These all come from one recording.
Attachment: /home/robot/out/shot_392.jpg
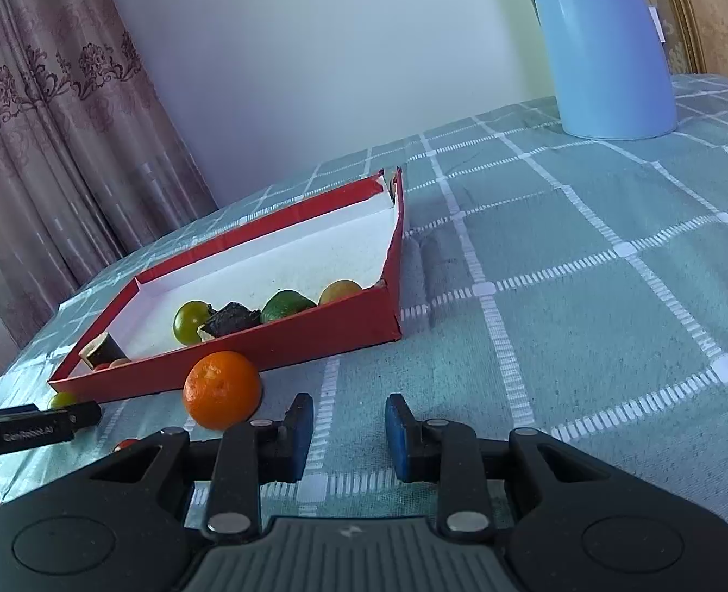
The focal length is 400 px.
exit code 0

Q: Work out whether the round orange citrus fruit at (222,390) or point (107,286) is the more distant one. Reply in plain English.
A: Of the two, the round orange citrus fruit at (222,390) and point (107,286), the farther is point (107,286).
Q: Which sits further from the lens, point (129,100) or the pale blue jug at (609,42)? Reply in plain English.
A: Between the pale blue jug at (609,42) and point (129,100), the more distant from the lens is point (129,100).
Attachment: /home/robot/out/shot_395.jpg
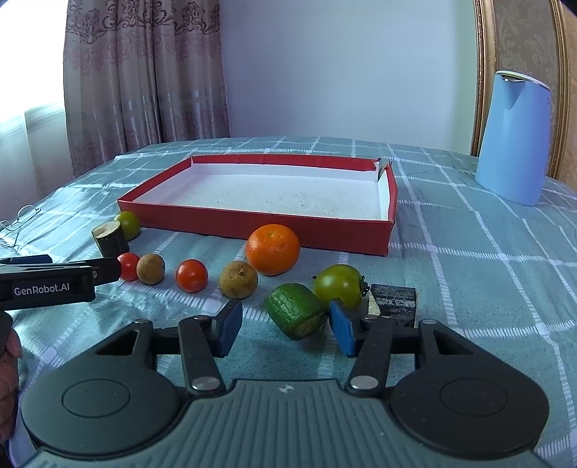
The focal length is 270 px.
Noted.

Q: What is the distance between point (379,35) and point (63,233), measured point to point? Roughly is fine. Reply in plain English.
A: The Euclidean distance from point (379,35) to point (63,233) measures 121 cm.
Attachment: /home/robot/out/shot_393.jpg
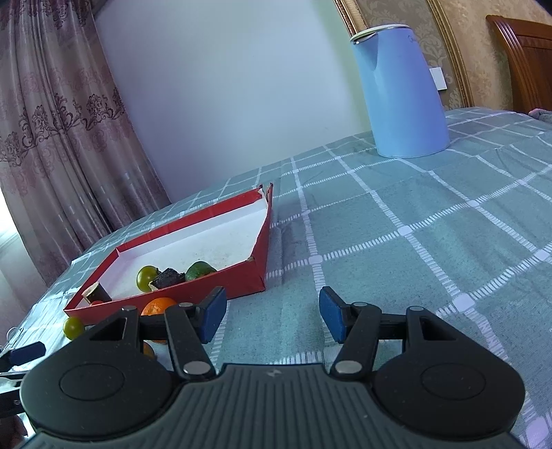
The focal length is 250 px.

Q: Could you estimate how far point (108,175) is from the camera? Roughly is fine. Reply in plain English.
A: The camera sees point (108,175) at a depth of 108 cm.
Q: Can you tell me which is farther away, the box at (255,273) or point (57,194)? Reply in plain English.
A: In this photo, of the box at (255,273) and point (57,194), the more distant one is point (57,194).
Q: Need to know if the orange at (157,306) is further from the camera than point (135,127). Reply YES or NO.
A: NO
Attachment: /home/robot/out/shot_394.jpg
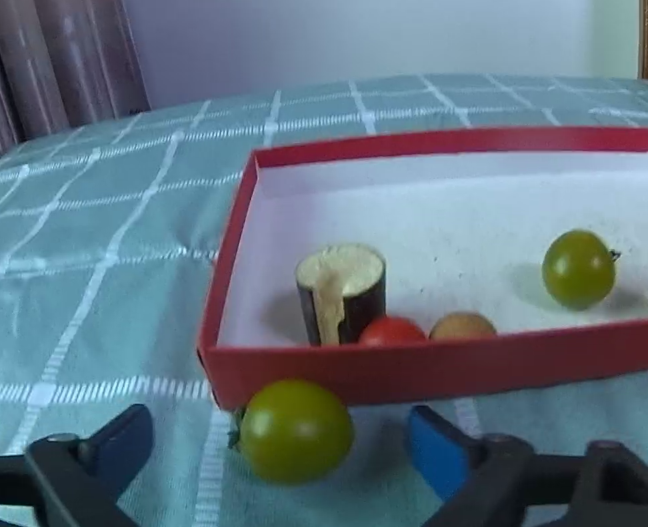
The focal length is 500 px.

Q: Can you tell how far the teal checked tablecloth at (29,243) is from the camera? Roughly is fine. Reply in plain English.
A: The depth of the teal checked tablecloth at (29,243) is 32 cm.
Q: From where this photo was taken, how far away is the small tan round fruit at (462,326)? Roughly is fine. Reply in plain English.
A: The small tan round fruit at (462,326) sits 17 cm from the camera.
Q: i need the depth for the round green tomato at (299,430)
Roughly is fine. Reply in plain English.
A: The distance between the camera and the round green tomato at (299,430) comes out to 14 cm.
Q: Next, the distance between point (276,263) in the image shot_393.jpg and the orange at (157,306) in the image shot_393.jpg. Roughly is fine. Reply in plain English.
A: From point (276,263) in the image shot_393.jpg to the orange at (157,306) in the image shot_393.jpg it is 12 cm.
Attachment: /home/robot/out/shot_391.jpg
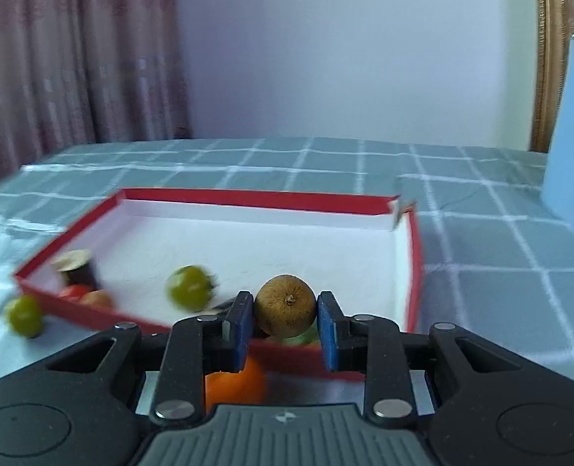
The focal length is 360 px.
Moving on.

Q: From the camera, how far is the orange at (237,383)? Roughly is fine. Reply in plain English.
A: The estimated depth of the orange at (237,383) from the camera is 18 cm.
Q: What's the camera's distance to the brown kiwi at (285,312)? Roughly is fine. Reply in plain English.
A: From the viewpoint of this photo, the brown kiwi at (285,312) is 13 cm away.
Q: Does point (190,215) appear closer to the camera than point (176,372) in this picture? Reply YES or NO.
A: NO
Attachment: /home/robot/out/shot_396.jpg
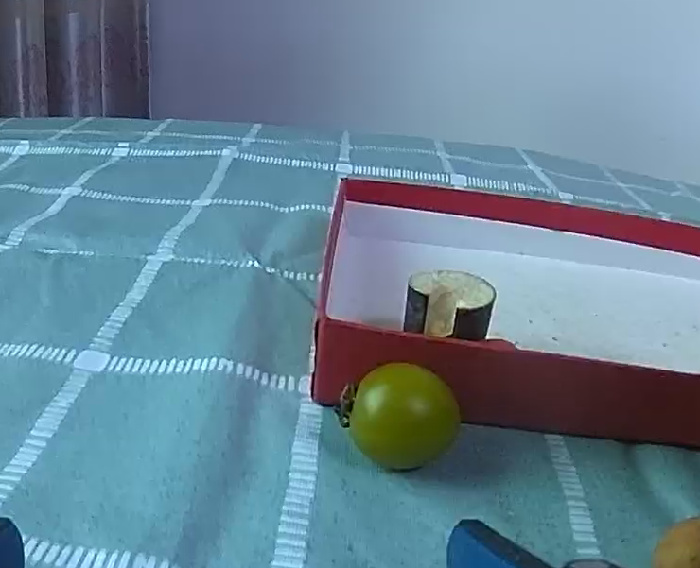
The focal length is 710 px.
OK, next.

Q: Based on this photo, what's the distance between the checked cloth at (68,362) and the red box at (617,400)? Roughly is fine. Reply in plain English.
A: Measured point to point, the checked cloth at (68,362) and the red box at (617,400) are 21 cm apart.
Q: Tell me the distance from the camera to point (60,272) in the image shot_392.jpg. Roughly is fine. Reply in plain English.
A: The distance between the lens and point (60,272) in the image shot_392.jpg is 88 cm.
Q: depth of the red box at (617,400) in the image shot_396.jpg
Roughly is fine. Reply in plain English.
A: Seen from the camera, the red box at (617,400) in the image shot_396.jpg lies at a depth of 24 cm.
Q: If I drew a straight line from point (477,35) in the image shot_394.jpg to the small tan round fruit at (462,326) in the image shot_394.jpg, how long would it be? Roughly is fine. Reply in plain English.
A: Measured point to point, point (477,35) in the image shot_394.jpg and the small tan round fruit at (462,326) in the image shot_394.jpg are 102 cm apart.
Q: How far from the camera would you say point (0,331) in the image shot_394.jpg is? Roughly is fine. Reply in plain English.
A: Point (0,331) in the image shot_394.jpg has a depth from the camera of 23 cm.
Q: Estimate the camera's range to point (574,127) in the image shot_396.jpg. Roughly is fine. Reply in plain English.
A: The distance between the lens and point (574,127) in the image shot_396.jpg is 117 cm.
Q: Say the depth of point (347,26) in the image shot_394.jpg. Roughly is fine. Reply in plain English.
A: Point (347,26) in the image shot_394.jpg is at a depth of 105 cm.
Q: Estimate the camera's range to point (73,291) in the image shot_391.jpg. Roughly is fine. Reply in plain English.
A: Point (73,291) in the image shot_391.jpg has a depth from the camera of 25 cm.
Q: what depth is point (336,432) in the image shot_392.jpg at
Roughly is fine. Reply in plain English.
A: The depth of point (336,432) in the image shot_392.jpg is 18 cm.
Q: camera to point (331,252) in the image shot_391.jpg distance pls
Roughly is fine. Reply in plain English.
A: The depth of point (331,252) in the image shot_391.jpg is 33 cm.
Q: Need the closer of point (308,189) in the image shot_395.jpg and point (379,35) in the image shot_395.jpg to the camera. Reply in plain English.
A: When point (308,189) in the image shot_395.jpg and point (379,35) in the image shot_395.jpg are compared by distance to the camera, the closer is point (308,189) in the image shot_395.jpg.
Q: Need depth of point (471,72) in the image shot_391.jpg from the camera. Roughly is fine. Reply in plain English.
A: Point (471,72) in the image shot_391.jpg is at a depth of 89 cm.
